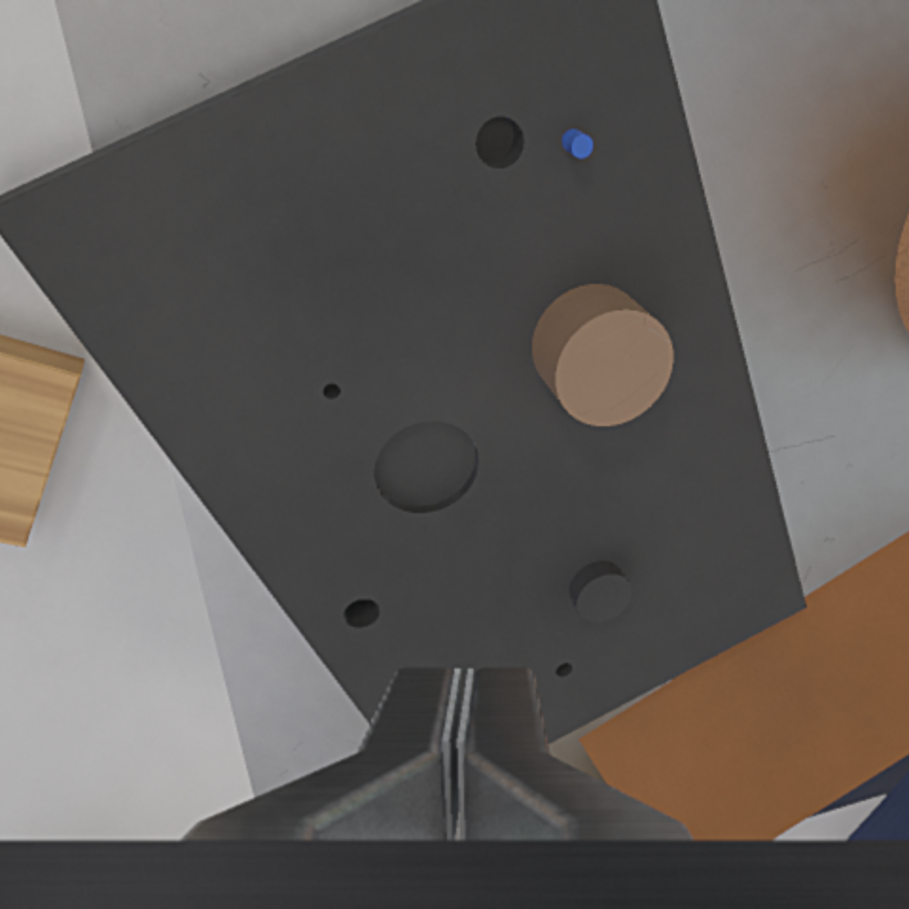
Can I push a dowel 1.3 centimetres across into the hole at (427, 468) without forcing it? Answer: Yep.
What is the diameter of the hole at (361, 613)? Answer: 1.0 centimetres.
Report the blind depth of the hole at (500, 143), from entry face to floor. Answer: 0.8 centimetres.
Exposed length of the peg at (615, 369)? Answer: 1.7 centimetres.
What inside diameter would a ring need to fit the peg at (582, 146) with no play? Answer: 0.5 centimetres.
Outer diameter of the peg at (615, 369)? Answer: 2.9 centimetres.
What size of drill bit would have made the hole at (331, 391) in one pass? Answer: 0.4 centimetres.
